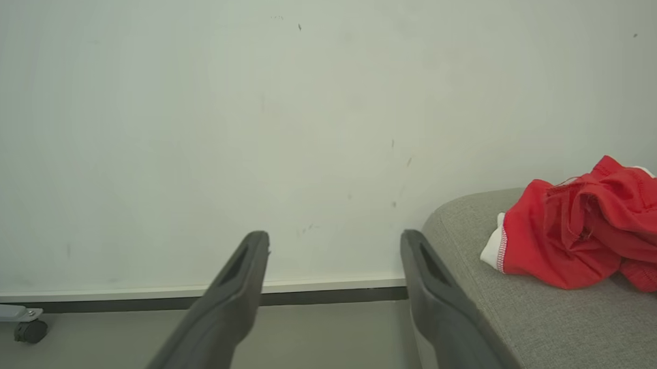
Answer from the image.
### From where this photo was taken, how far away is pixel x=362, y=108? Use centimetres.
61.4cm

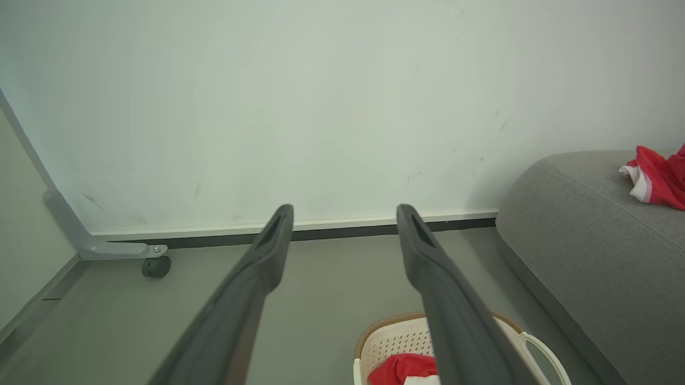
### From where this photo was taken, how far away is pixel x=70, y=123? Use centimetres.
52.2cm

